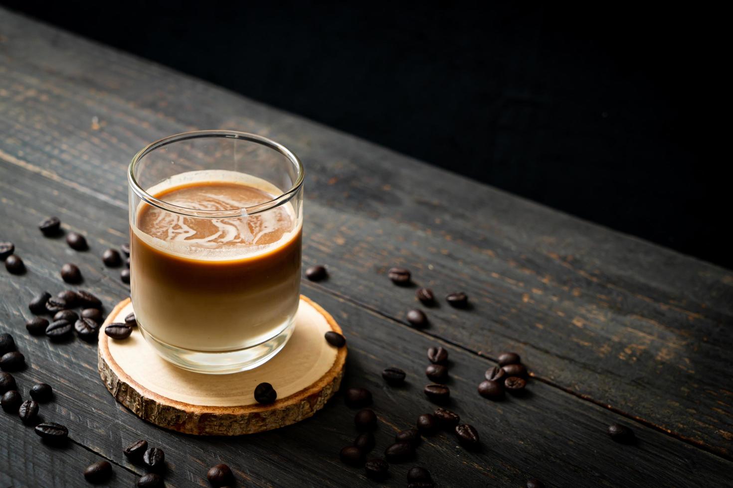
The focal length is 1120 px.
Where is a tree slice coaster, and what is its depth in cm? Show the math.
Location: (226, 391)
Opposite edges: (107, 385), (342, 374)
Span in the image = sqrt((342 - 107)^2 + (385 - 374)^2) = 235 px
Real span ≈ 10.2 cm
Depth = focal length * real span / span in the image = 1120 * 10.2 / 235 = 48.6 cm
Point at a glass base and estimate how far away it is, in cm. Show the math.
Location: (221, 358)
Opposite edges: (161, 356), (278, 352)
Span in the image = sqrt((278 - 161)^2 + (356 - 352)^2) = 117 px
Real span ≈ 5.1 cm
Depth = focal length * real span / span in the image = 1120 * 5.1 / 117 = 48.8 cm
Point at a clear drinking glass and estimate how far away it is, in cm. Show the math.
Location: (215, 249)
Opposite edges: (213, 130), (218, 372)
Span in the image = sqrt((218 - 213)^2 + (372 - 130)^2) = 242 px
Real span ≈ 10.2 cm
Depth = focal length * real span / span in the image = 1120 * 10.2 / 242 = 47.2 cm
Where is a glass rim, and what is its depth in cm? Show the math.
Location: (214, 135)
Opposite edges: (127, 173), (303, 175)
Span in the image = sqrt((303 - 127)^2 + (175 - 173)^2) = 176 px
Real span ≈ 7.3 cm
Depth = focal length * real span / span in the image = 1120 * 7.3 / 176 = 46.5 cm
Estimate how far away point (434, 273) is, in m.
0.605
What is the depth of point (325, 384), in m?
0.494
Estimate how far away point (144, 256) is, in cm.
46.5
